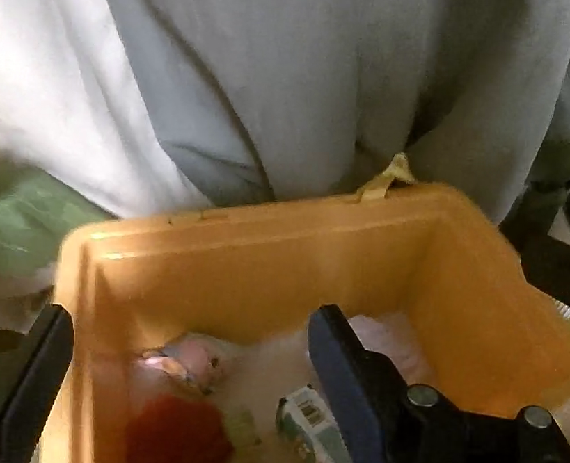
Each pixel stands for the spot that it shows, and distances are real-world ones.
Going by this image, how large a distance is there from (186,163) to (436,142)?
200 mm

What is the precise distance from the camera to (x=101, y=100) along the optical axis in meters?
0.242

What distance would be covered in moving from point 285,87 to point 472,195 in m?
0.180

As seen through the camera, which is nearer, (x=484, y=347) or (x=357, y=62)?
(x=357, y=62)

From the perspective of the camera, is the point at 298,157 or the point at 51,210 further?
the point at 298,157

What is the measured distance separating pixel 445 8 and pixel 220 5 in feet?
0.530

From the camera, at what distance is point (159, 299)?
284 millimetres

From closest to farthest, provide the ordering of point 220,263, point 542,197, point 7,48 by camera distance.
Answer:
point 7,48, point 220,263, point 542,197

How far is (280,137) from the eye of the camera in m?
0.271

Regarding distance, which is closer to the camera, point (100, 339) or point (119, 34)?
point (100, 339)

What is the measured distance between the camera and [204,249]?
267 millimetres

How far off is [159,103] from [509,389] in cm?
32.8

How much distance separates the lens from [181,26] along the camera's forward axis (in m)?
0.228

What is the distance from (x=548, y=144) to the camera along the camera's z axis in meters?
0.372

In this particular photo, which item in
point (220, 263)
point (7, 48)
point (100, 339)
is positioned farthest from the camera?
point (220, 263)

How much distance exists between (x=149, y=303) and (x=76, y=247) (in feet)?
0.235

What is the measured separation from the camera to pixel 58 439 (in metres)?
0.146

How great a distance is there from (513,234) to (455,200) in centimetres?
17.7

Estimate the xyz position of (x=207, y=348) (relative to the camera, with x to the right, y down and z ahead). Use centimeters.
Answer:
(-5.3, 8.4, 29.5)

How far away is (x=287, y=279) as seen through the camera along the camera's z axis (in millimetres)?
309

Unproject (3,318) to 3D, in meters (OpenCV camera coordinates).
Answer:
(-0.250, 0.085, 0.323)

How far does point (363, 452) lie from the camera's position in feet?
0.244

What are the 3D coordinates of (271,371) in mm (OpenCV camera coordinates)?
(-7, 112, 333)
